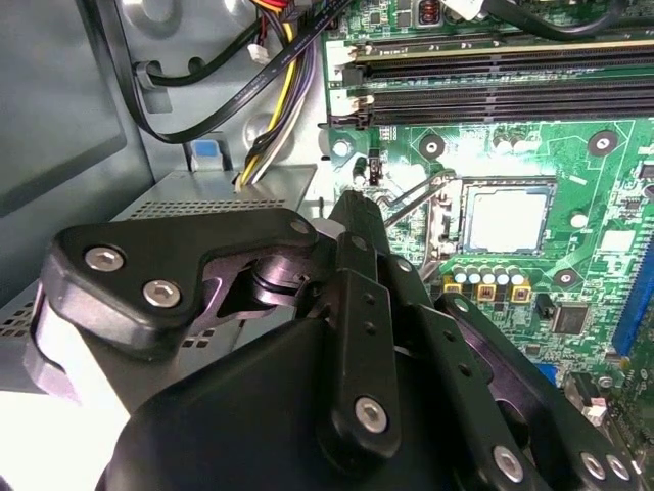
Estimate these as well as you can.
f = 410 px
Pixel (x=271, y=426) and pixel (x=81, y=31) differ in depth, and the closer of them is pixel (x=271, y=426).
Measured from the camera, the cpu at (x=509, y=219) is 0.20 m away.
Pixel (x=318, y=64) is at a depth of 0.19 m.
